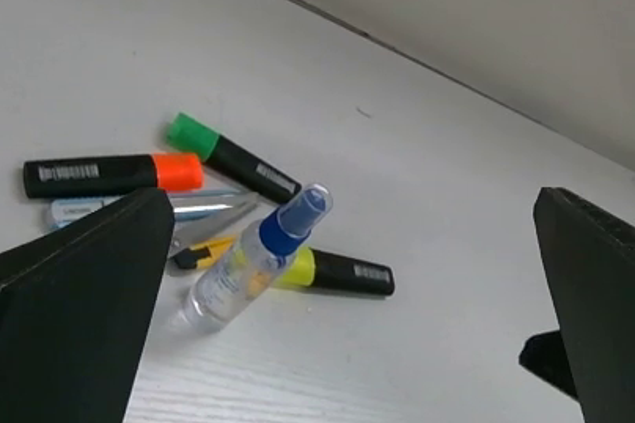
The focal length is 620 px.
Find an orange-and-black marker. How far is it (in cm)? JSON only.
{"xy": [176, 172], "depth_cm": 39.8}
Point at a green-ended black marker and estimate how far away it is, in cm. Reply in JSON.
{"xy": [230, 159], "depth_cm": 43.4}
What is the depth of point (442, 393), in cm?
43.7
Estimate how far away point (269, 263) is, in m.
0.317
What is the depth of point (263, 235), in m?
0.313
